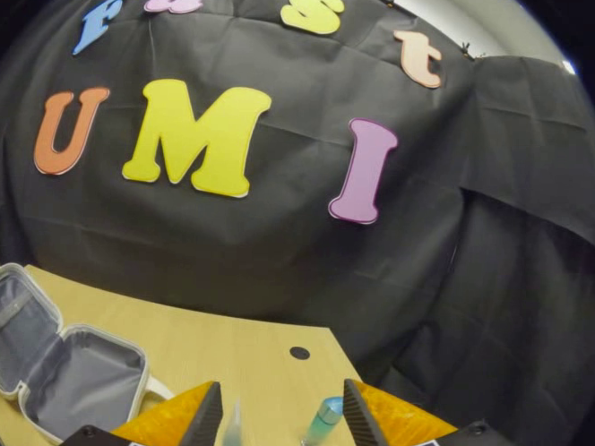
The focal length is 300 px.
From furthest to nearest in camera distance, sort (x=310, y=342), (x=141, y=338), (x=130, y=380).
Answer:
(x=310, y=342) > (x=141, y=338) > (x=130, y=380)

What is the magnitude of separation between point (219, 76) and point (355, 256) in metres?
0.695

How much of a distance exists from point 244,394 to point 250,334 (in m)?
0.246

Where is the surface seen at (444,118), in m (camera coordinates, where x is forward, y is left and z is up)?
(0.850, -0.487, 0.421)

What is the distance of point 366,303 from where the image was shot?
883 millimetres

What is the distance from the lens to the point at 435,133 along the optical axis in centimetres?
86.1

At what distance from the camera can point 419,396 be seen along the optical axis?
85.8cm

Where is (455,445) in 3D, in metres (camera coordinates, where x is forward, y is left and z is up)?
(0.054, -0.051, -0.072)

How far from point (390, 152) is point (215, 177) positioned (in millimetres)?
494

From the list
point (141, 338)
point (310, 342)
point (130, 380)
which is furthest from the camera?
point (310, 342)

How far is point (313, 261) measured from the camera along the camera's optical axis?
2.692 feet

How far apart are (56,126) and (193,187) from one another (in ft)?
1.701

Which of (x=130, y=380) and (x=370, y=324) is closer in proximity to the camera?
(x=130, y=380)

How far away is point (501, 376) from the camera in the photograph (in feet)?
2.134

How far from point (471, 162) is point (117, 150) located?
1.108m

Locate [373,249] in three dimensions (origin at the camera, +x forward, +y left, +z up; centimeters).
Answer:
(85.8, -22.7, -8.2)

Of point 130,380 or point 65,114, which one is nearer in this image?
point 130,380

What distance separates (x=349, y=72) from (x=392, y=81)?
138 mm

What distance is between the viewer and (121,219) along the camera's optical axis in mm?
693

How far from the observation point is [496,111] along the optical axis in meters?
0.828

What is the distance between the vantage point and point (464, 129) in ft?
2.922

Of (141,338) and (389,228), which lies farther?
(389,228)

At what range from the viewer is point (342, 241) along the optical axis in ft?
2.725
